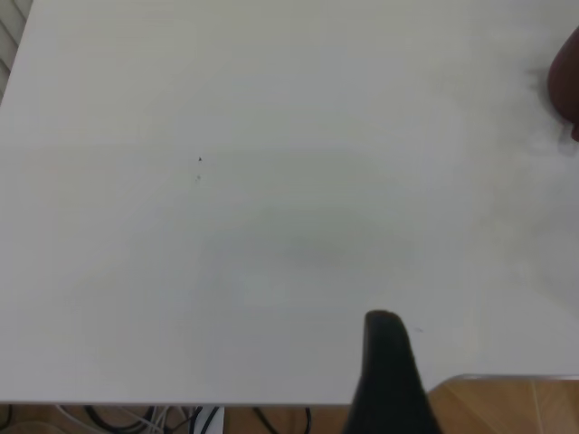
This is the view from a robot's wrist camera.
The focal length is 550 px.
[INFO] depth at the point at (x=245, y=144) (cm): 56.1
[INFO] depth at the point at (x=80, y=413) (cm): 138.9
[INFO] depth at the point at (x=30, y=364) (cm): 47.5
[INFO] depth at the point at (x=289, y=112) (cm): 57.5
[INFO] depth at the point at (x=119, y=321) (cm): 48.7
